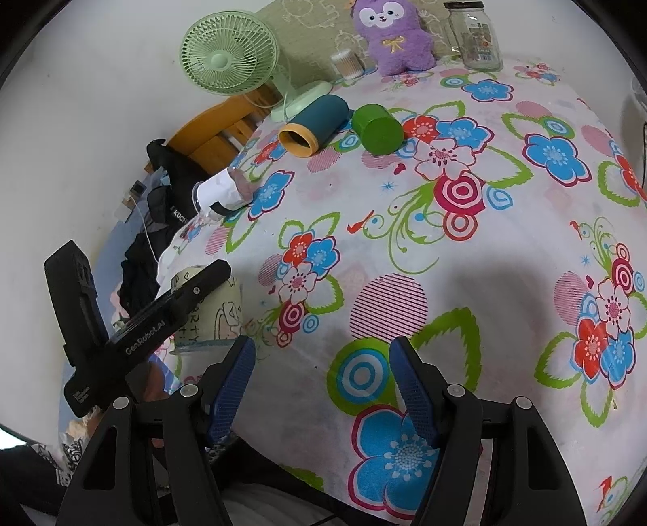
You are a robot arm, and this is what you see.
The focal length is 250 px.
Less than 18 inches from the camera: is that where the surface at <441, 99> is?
Yes.

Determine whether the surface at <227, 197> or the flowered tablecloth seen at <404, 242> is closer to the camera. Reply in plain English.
Depth-wise, of the surface at <227, 197> and the flowered tablecloth seen at <404, 242>, the nearer is the flowered tablecloth seen at <404, 242>.

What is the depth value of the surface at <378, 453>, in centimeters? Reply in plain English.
Along the camera's viewing axis, the surface at <378, 453> is 13.0 centimeters out.

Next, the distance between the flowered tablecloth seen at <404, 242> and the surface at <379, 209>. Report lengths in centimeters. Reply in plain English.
distance from the flowered tablecloth seen at <404, 242> to the surface at <379, 209> is roughly 4.8 centimeters

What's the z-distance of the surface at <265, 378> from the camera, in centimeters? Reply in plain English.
The distance from the camera to the surface at <265, 378> is 20.2 centimeters.

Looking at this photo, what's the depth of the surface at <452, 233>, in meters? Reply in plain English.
The estimated depth of the surface at <452, 233> from the camera is 0.174 meters.

